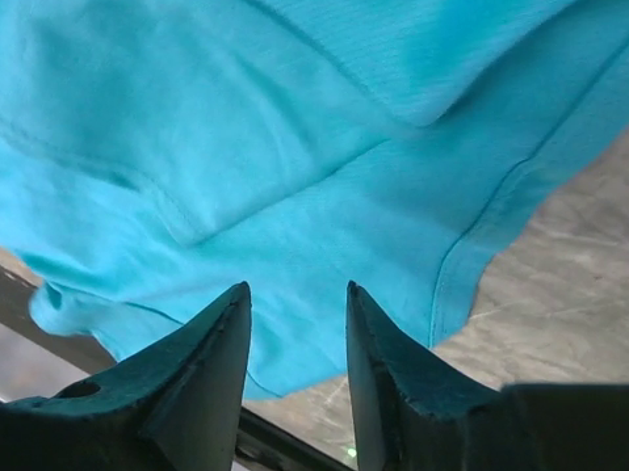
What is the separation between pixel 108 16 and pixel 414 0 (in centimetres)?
9.2

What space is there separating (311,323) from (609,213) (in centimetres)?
14.2

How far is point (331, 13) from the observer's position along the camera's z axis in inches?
4.94

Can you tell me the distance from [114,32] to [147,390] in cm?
12.4

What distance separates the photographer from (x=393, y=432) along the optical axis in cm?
6.7

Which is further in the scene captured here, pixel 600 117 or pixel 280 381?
pixel 280 381

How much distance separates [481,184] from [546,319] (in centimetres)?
6.7

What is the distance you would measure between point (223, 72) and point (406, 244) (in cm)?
8.5

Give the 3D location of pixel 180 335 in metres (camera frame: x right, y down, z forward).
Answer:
(-0.027, 0.020, 0.104)

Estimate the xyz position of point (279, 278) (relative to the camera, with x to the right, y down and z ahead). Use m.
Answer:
(-0.016, 0.020, 0.234)

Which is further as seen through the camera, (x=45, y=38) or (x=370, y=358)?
(x=45, y=38)

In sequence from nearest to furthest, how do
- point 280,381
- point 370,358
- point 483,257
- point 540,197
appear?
point 370,358, point 540,197, point 483,257, point 280,381

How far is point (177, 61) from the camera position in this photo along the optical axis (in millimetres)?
162

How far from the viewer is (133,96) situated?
179 millimetres

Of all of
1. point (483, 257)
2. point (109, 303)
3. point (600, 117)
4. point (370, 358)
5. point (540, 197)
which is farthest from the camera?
point (109, 303)

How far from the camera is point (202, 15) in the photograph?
0.459 ft

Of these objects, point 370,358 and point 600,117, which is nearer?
point 370,358

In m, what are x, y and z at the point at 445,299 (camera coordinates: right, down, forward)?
(0.050, 0.025, 0.198)

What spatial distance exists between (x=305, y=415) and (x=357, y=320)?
250 millimetres

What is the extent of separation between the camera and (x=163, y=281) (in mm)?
280

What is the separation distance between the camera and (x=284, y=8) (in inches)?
5.06

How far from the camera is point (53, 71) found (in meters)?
0.170

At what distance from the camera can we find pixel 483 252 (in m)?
0.174
